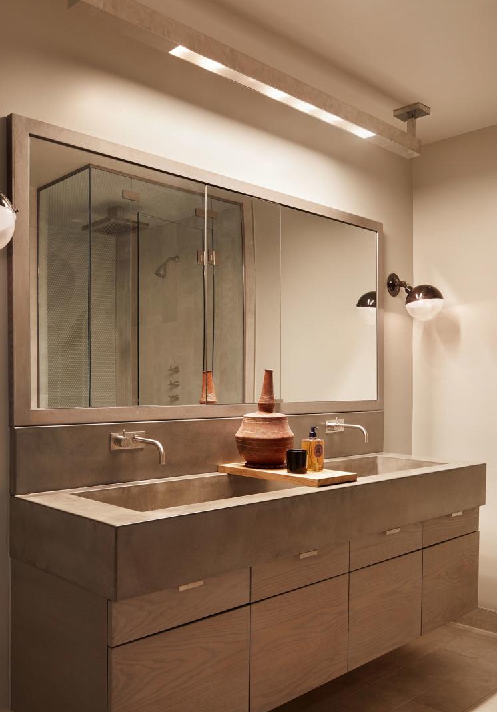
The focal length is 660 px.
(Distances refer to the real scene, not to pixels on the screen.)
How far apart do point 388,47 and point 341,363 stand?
1361mm

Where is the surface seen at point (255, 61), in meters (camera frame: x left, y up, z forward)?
(-0.02, 1.02, 2.28)

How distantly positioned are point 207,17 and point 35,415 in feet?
4.96

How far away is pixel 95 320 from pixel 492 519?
90.8 inches

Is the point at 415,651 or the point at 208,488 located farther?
the point at 415,651

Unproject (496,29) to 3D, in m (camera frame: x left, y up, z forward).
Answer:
(-0.91, 1.20, 2.46)

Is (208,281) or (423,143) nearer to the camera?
(208,281)

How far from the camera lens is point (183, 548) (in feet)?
5.40

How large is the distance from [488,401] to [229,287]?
158 centimetres

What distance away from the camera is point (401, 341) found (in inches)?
140

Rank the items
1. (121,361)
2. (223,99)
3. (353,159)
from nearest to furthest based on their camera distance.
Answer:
1. (121,361)
2. (223,99)
3. (353,159)

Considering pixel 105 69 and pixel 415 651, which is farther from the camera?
pixel 415 651

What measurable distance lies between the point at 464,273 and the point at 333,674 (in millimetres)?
2145

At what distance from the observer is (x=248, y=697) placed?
6.10 ft

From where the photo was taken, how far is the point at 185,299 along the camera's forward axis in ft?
7.92

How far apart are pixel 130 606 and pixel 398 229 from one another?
2.61 m

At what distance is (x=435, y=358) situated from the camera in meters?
3.55

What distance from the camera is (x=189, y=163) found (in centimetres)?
248

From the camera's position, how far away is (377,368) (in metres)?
3.34

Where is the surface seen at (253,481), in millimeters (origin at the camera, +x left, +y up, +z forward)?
(-17, -484, 2522)

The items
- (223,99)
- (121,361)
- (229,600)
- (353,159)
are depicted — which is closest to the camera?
(229,600)

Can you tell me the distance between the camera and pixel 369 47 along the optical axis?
8.43ft

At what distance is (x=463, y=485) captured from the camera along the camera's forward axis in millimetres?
2721
